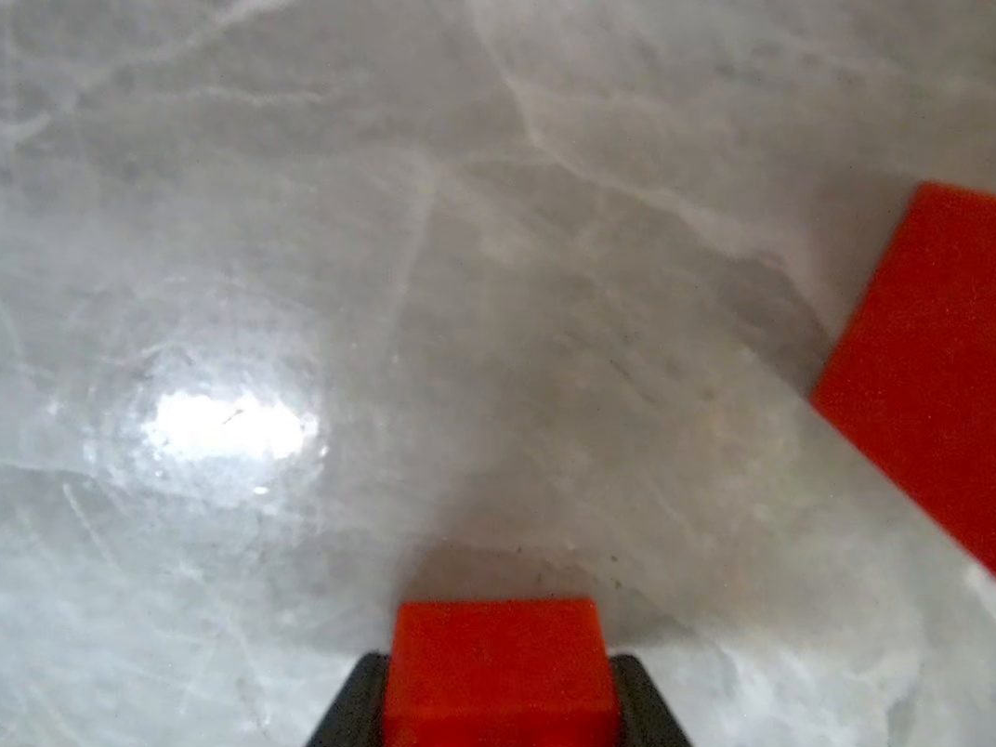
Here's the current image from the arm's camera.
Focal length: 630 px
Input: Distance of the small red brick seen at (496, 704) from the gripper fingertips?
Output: Approx. 1.5 centimeters.
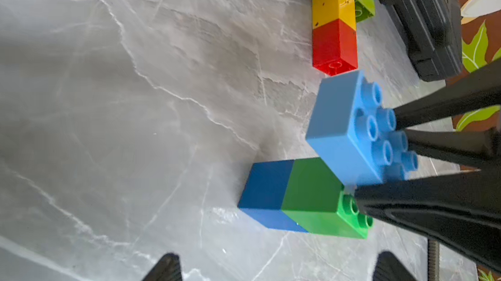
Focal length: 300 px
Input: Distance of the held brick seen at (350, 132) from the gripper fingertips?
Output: Approx. 5.0 centimeters.
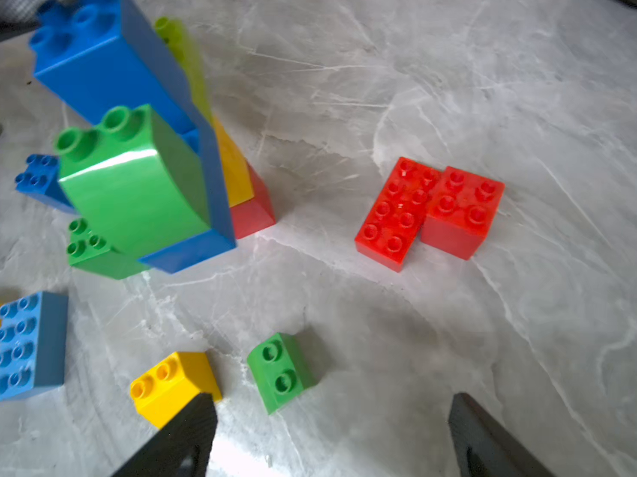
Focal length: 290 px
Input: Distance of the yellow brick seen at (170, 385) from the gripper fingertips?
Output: Approx. 11.3 centimeters.
